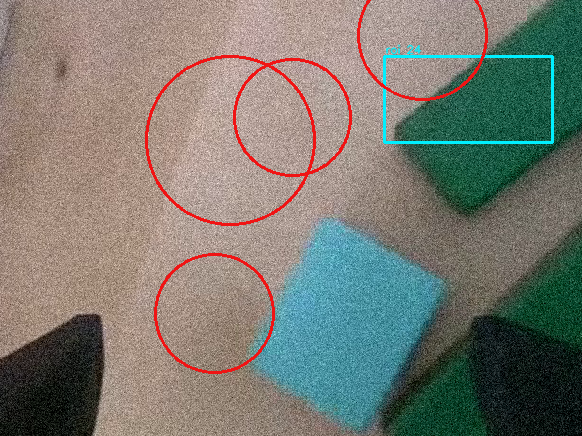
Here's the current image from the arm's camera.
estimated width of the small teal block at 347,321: 1.2 in
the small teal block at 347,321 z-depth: 5.1 in
